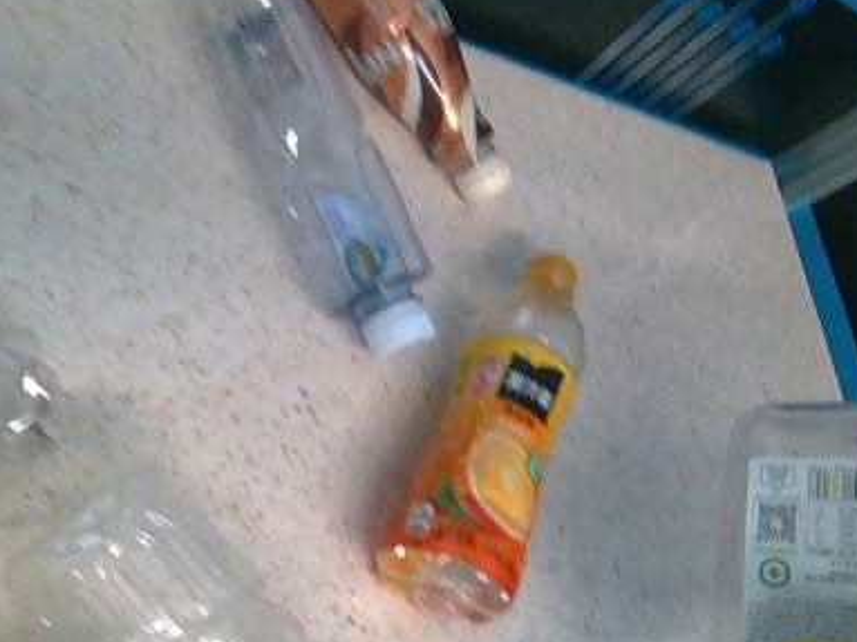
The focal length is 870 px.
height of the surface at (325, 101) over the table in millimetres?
51 millimeters
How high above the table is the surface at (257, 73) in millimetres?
40 millimeters
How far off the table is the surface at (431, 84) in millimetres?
40 millimeters
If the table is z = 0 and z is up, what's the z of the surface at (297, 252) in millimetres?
0 millimeters
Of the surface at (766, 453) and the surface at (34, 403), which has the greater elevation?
The surface at (766, 453)
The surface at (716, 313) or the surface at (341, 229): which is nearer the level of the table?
The surface at (716, 313)
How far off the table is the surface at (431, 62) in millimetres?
46 millimeters
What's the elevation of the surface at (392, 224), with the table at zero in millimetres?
49 millimeters
